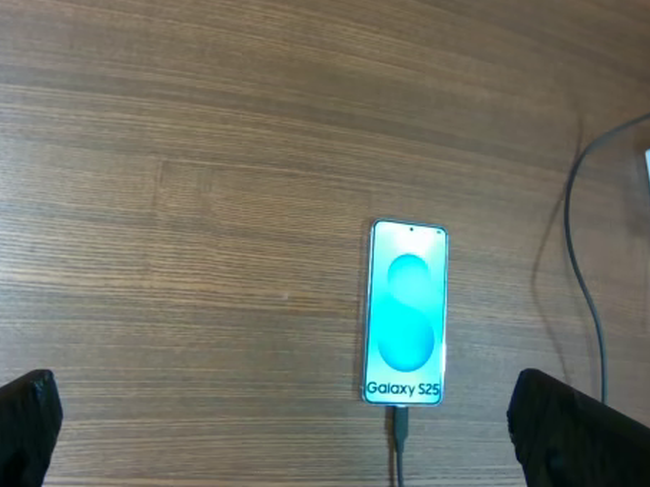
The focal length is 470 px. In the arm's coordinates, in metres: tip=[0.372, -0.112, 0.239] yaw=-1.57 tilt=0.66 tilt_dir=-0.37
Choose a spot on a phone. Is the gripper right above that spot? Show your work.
Phone: pixel (407, 277)
Where the gripper would land: (190, 327)
Offset right in the image ≈ 0.171 m
Offset up in the image ≈ 0.040 m
Image right, in the arm's axes = (cos(yaw), sin(yaw)) = (cos(-1.57), sin(-1.57)) = (0.001, -1.000)
Image up, in the arm's axes = (-sin(yaw), cos(yaw)) = (1.000, 0.001)
Move = offset right × image right + offset up × image up = 0.171 × (0.001, -1.000) + 0.040 × (1.000, 0.001) = (0.040, -0.171) m
New position = tip + move = (0.372, -0.112) + (0.040, -0.171) = (0.412, -0.283) m
Distance to move = √(0.040² + (-0.171)²) = 0.176 m
Lined up (within 0.02 m)? 0.176 ≥ 0.02, so no
